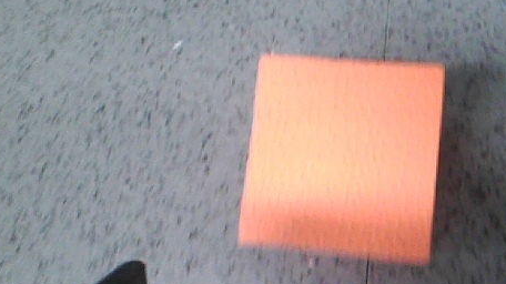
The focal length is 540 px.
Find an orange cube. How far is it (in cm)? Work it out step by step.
Position in the image: (344, 156)
Edges: (333, 254), (350, 59)
Apparent span = √((350 - 333)² + (254 - 59)²) = 196 px
Actual span ≈ 6.2 cm
Depth = focal length · actual span / apparent span = 540 · 6.2 / 196 = 17.1 cm
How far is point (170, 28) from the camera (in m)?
0.26
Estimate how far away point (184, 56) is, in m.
0.25
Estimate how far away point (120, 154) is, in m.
0.25
